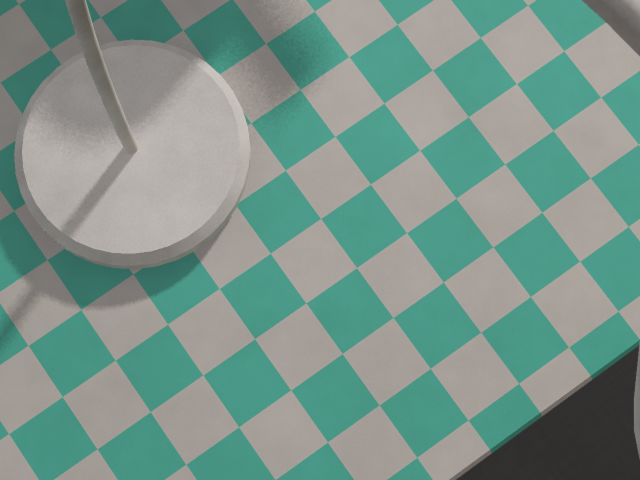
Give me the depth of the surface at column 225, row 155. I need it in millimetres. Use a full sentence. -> The surface at column 225, row 155 is at a depth of 664 mm.
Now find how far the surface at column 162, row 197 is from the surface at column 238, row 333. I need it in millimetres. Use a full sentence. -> As the crow flies, the surface at column 238, row 333 to the surface at column 162, row 197 is 78 mm.
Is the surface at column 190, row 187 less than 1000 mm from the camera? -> yes
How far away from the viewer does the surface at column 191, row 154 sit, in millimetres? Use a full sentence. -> The camera is separated from the surface at column 191, row 154 by 664 mm.
